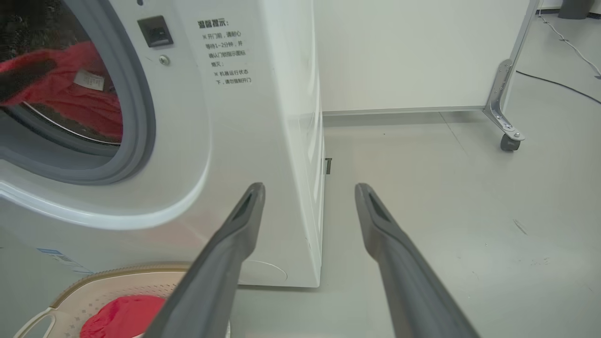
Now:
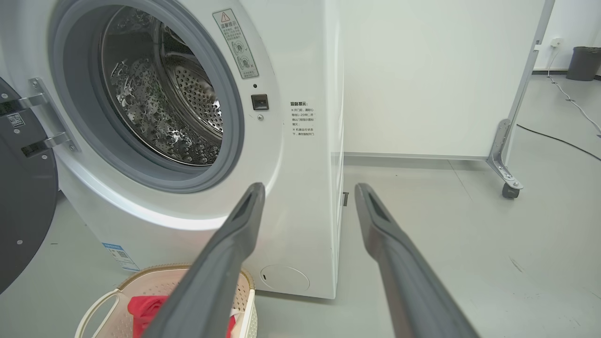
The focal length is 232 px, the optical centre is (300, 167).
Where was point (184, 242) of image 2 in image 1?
[125, 243]
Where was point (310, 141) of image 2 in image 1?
[247, 93]
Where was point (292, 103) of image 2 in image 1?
[201, 23]
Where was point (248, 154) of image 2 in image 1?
[166, 124]
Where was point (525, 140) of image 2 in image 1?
[520, 85]
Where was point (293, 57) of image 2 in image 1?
out of view
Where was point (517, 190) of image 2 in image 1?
[518, 142]
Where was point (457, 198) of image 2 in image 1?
[451, 155]
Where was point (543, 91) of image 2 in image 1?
[534, 31]
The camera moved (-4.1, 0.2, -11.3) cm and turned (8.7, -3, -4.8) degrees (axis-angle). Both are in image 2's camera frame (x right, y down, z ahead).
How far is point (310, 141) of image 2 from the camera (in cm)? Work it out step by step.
Match in image 1: (247, 93)
Lens distortion: small
Without the rotation = (247, 93) rotated by (-8.7, 3, 4.8) degrees = (266, 127)
Shift in x = 266 − 310 = -44 px
Pixels from centre = 266 − 300 = -34 px
Depth = (focal length × move right − pixels from centre × move ahead) ÷ shift = (232 × (-4.1) − (-34) × (-11.3)) ÷ (-44) = (-951.2 − 384.2) ÷ (-44) = -1335.4 ÷ (-44) = 30.4 cm
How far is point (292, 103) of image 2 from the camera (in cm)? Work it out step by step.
Match in image 1: (201, 23)
Lens distortion: small
Without the rotation = (201, 23) rotated by (-8.7, 3, 4.8) degrees = (232, 64)
Shift in x = 232 − 292 = -60 px
Pixels from centre = 232 − 300 = -68 px
Depth = (focal length × move right − pixels from centre × move ahead) ÷ shift = (232 × (-4.1) − (-68) × (-11.3)) ÷ (-60) = (-951.2 − 768.4) ÷ (-60) = -1719.6 ÷ (-60) = 28.7 cm
